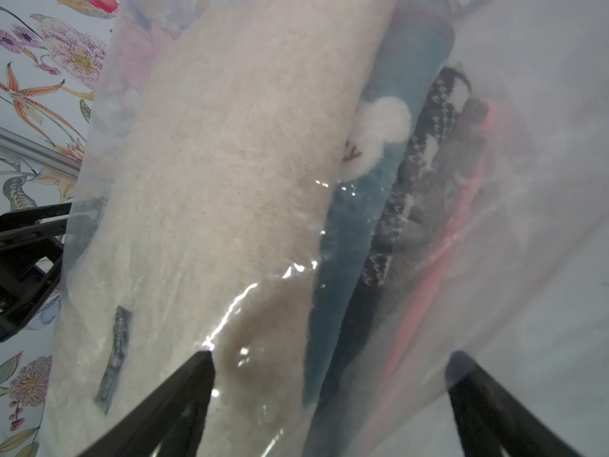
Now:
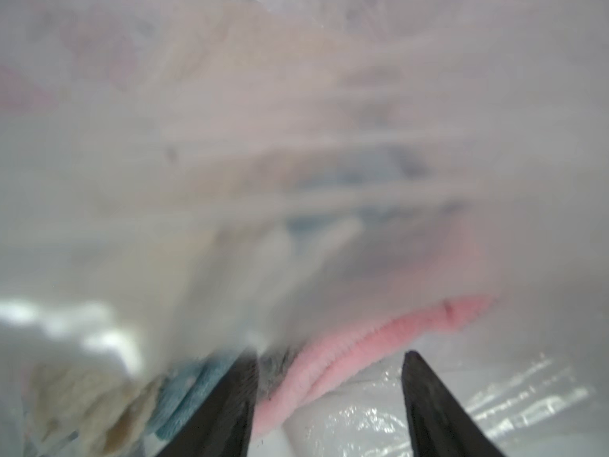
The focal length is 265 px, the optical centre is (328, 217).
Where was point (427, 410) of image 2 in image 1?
on the gripper
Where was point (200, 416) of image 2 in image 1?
on the gripper
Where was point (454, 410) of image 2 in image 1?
on the gripper
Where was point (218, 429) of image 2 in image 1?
on the gripper
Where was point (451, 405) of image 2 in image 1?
on the gripper
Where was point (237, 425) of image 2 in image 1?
on the gripper
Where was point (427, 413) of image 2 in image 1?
on the gripper
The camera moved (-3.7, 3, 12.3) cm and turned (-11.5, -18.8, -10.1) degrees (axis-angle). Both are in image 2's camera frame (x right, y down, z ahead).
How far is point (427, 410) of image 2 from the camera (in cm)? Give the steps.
In image 1: it moves with the camera, so can't triangulate
Depth ≈ 7.3 cm
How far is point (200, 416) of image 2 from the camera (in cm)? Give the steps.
In image 1: it moves with the camera, so can't triangulate
Depth ≈ 6.5 cm
